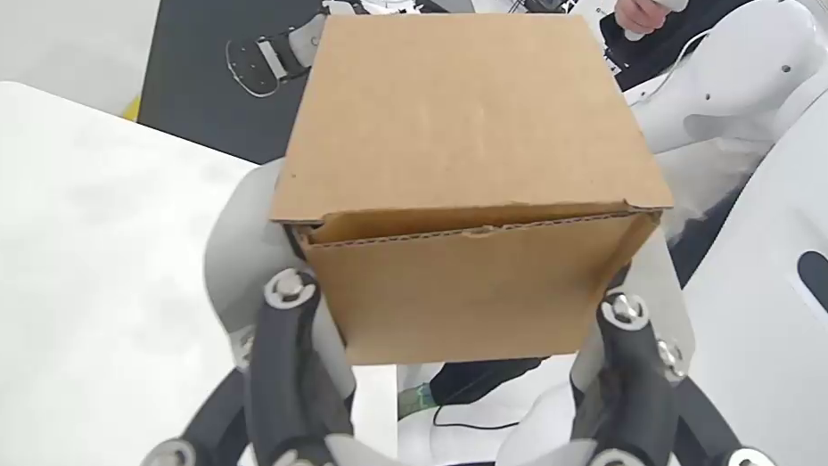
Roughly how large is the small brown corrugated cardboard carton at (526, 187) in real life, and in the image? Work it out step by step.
Physical size ≈ 7.9 cm
Edge pixels: (276, 190), (665, 186)
Size in the image = √((665 − 276)² + (190 − 186)²) = 389 px
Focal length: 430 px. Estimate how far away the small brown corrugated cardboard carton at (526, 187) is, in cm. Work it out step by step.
Distance from the camera = focal length × physical size / size in the image = 430 × 7.9 / 389 = 8.7 cm
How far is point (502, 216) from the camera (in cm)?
8.4
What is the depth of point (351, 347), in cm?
12.7
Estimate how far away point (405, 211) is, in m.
0.082
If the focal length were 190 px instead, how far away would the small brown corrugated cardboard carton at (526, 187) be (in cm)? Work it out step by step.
Distance from the camera = focal length × physical size / size in the image = 190 × 7.9 / 389 = 3.9 cm
